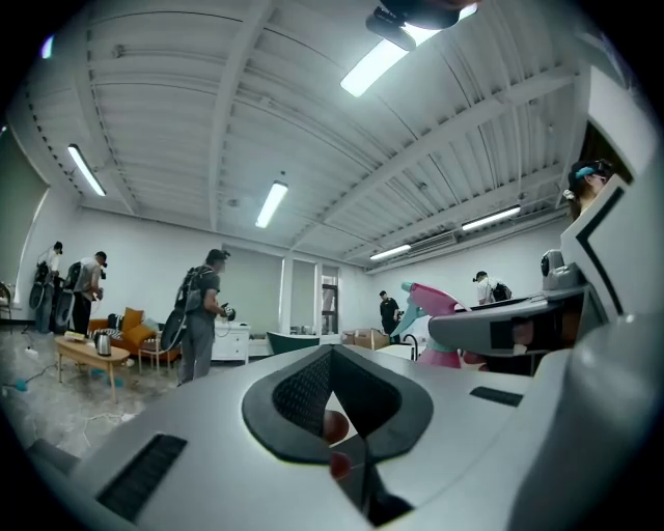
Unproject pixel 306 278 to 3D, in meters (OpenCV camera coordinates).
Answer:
(-0.676, 0.339, 4.385)

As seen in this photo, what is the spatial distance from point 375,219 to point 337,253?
6.475 ft

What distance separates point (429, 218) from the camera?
2786 mm

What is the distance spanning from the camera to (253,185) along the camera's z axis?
6.773 feet

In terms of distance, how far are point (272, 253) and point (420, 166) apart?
3600mm

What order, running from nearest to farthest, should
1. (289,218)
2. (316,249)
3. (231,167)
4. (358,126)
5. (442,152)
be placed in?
(358,126) < (442,152) < (231,167) < (289,218) < (316,249)

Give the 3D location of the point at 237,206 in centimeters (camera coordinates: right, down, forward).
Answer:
(-136.5, -87.5, 201.5)

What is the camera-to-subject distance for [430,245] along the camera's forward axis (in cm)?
345.2

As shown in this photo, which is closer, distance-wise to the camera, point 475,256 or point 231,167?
point 231,167

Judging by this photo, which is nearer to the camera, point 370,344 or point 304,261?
point 370,344

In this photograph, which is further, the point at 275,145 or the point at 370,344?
the point at 370,344

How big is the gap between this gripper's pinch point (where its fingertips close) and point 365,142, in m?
2.044

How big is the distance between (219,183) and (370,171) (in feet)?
7.260

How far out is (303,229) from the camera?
3453mm

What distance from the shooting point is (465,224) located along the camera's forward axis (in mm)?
2339

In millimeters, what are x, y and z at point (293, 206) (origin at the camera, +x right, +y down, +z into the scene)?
(-664, -1063, 2646)

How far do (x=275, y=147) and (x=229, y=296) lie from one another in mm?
3046

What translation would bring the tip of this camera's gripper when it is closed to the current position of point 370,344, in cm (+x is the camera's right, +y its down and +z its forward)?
(97.8, 186.3, 341.7)

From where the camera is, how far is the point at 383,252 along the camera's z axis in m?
3.871

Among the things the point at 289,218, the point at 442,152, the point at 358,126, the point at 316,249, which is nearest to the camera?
the point at 358,126

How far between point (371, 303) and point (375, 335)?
1.852 meters

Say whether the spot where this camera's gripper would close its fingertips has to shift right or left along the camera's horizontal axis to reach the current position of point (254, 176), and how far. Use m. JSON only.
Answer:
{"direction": "left", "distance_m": 1.076}

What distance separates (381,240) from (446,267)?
76.29 inches

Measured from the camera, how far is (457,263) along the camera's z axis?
11.101 ft

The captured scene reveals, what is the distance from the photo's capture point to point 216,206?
7.493ft

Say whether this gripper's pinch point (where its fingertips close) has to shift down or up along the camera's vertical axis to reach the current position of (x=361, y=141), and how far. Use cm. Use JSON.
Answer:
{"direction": "up", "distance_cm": 146.5}

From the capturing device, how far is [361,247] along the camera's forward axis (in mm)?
4259
